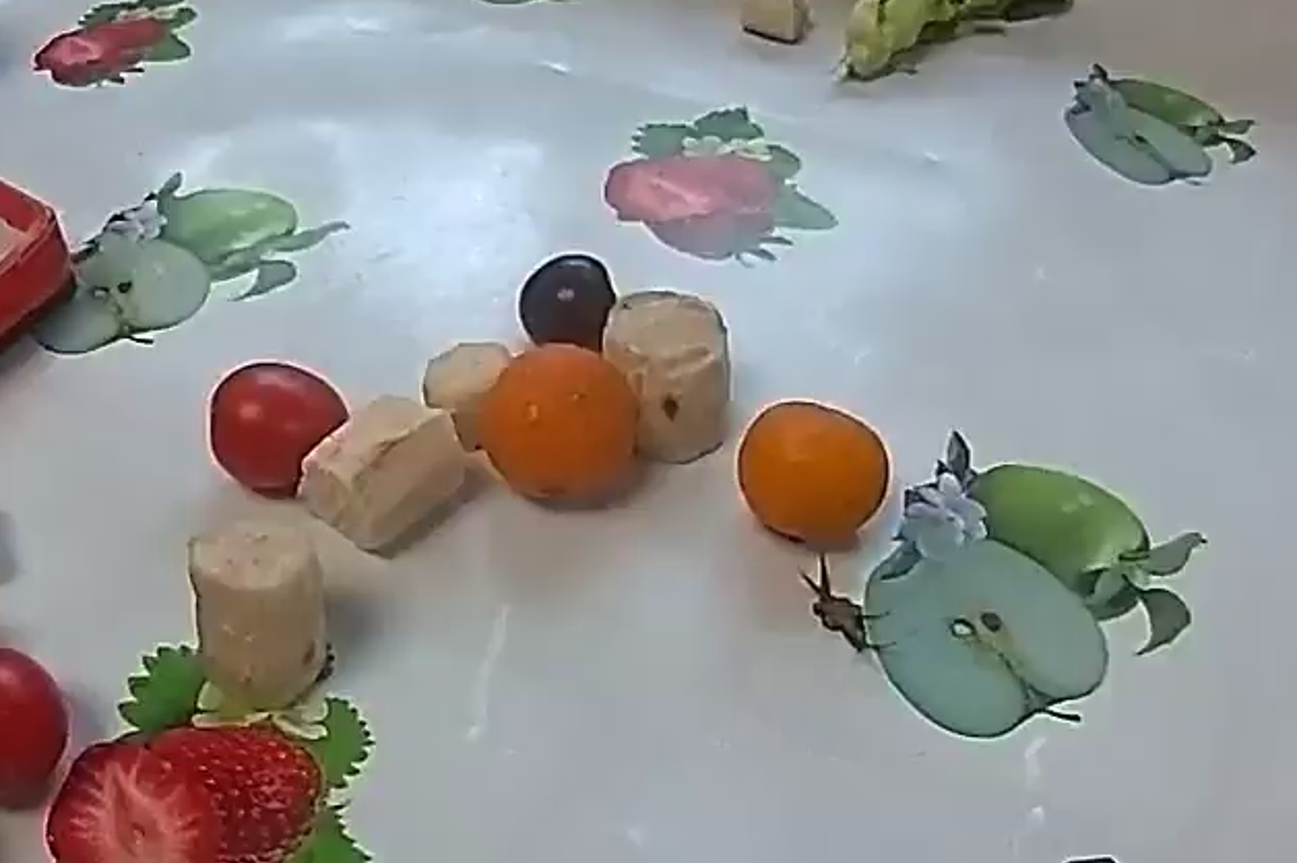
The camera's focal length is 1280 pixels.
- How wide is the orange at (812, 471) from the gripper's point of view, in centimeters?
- It's about 3.5cm across.
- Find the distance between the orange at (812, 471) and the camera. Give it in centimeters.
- 28.3cm or so.
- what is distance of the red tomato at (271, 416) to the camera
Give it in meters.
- Depth: 0.303m.
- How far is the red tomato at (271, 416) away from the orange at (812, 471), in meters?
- Best guess: 0.128m.
